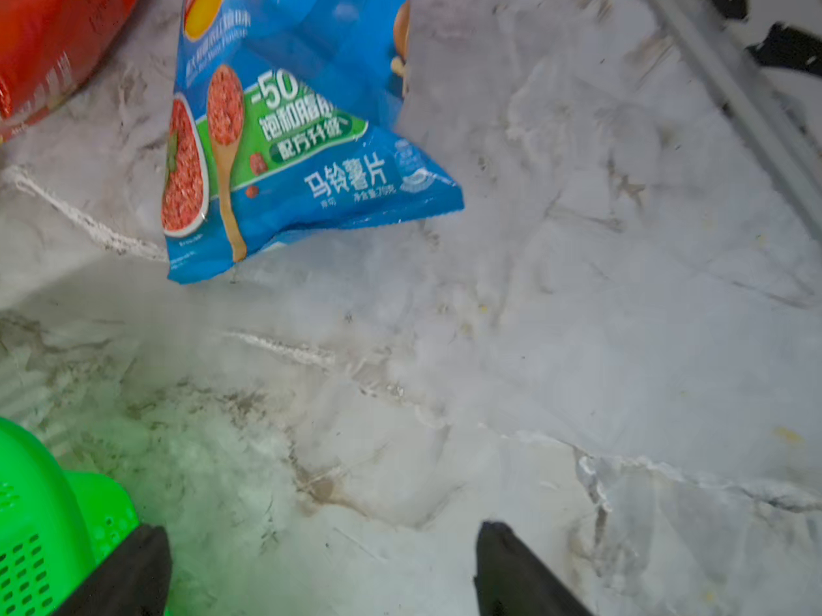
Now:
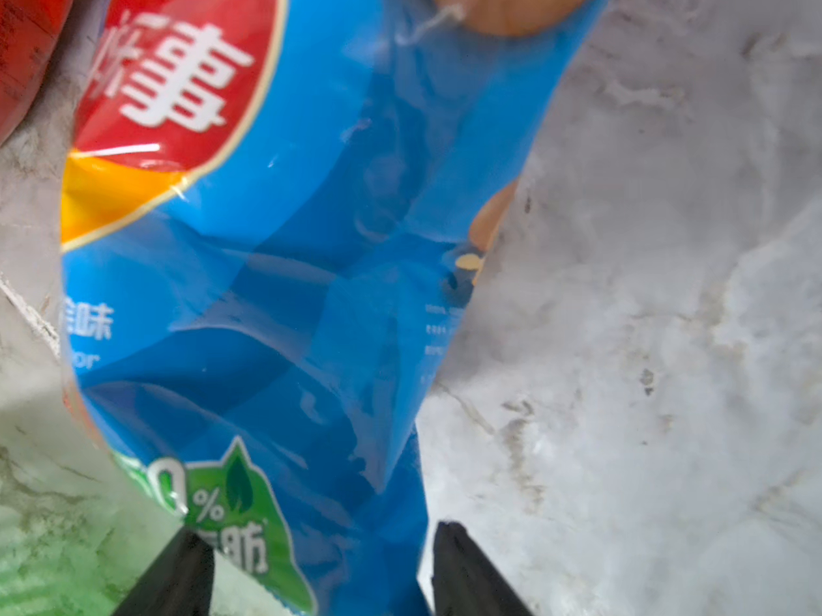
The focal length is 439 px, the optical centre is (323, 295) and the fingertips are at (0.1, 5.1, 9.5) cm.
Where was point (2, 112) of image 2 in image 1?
[93, 48]
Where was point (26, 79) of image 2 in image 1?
[106, 39]
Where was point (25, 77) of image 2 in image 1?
[107, 36]
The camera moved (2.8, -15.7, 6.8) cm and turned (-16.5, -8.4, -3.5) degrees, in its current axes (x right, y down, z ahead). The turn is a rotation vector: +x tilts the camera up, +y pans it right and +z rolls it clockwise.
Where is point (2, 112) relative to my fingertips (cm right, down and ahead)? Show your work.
Same point in image 1: (93, 48)
Lens distortion: small, but non-square pixels can throw off triangulation
Depth: about 16.6 cm
Right of the camera: about -12.2 cm
Down from the camera: about -6.5 cm
From the fingertips = (right, down, depth) - fingertips = (-12.2, -6.5, 16.6) - (0.1, 5.1, 9.5) = (-12.3, -11.6, 7.1) cm
Between the fingers? no
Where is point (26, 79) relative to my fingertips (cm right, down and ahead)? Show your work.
Same point in image 1: (106, 39)
Lens distortion: small, but non-square pixels can throw off triangulation
Depth: about 17.0 cm
Right of the camera: about -11.5 cm
Down from the camera: about -7.8 cm
From the fingertips = (right, down, depth) - fingertips = (-11.5, -7.8, 17.0) - (0.1, 5.1, 9.5) = (-11.6, -12.9, 7.5) cm
Between the fingers? no
